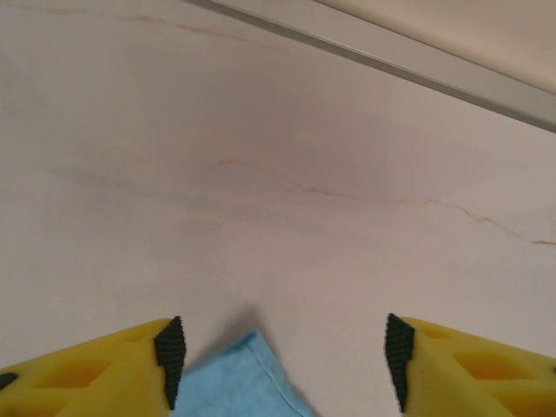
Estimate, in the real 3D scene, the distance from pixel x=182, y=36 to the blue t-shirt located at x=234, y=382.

Around 14.9 cm

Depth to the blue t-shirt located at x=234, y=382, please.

Around 13.9 cm

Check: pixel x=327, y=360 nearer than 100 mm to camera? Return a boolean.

False

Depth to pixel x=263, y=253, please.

Around 14.9 cm

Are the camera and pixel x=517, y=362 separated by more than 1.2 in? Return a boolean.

True

